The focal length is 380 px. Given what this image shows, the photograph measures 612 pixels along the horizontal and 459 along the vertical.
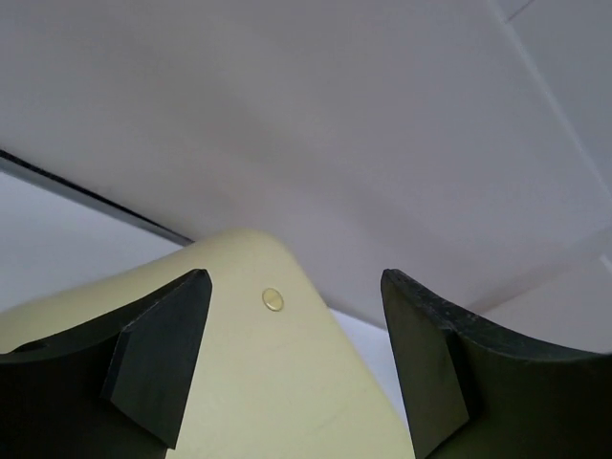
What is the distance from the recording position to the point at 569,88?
503 mm

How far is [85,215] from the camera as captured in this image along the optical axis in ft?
1.848

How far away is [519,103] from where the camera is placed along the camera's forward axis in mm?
517

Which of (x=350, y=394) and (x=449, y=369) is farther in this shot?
(x=350, y=394)

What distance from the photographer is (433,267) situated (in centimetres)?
79.3

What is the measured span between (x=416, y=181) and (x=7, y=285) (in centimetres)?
58.7

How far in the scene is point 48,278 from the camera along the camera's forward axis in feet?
1.587

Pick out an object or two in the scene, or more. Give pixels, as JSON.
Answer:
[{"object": "luggage", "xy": [259, 383]}]

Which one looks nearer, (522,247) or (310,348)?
(310,348)

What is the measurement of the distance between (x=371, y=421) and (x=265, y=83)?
0.433m

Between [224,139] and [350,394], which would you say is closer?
[350,394]

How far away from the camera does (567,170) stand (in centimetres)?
61.0

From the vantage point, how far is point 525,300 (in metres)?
0.831

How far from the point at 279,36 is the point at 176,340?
419mm

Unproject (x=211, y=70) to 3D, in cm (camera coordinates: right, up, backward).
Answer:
(-12.1, 20.5, -46.4)

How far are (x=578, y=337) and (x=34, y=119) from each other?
99.2 centimetres

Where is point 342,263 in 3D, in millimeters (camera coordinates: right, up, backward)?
(70, -58, -766)

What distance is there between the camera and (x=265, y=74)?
1.542 ft
